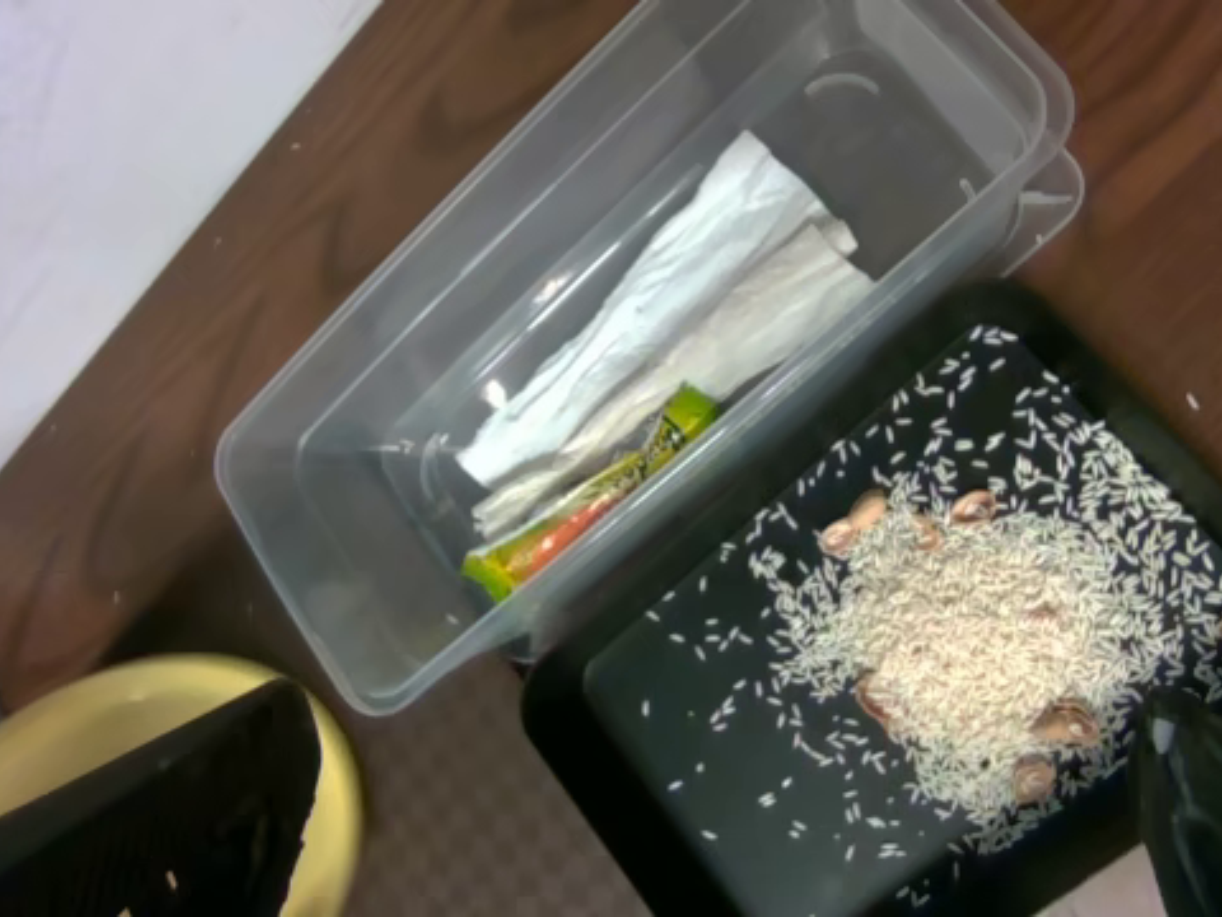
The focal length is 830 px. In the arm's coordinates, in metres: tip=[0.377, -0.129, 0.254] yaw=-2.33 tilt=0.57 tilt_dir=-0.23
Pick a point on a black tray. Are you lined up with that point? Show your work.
Black tray: pixel (622, 752)
Spot straight below the gripper: (910, 576)
Gap right in the image ≈ -0.129 m
Gap up in the image ≈ -0.084 m
Image right, in the arm's axes = (cos(yaw), sin(yaw)) = (cos(-2.33), sin(-2.33)) = (-0.688, -0.725)
Image up, in the arm's axes = (-sin(yaw), cos(yaw)) = (0.725, -0.688)
Move = gap right × image right + gap up × image up = -0.129 × (-0.688, -0.725) + (-0.084) × (0.725, -0.688) = (0.028, 0.151) m
Goal = tip + move = (0.377, -0.129) + (0.028, 0.151) = (0.405, 0.022) m
Length of the move = √(0.028² + 0.151²) = 0.154 m
Lined up (within 0.02 m)? 0.154 ≥ 0.02, so no
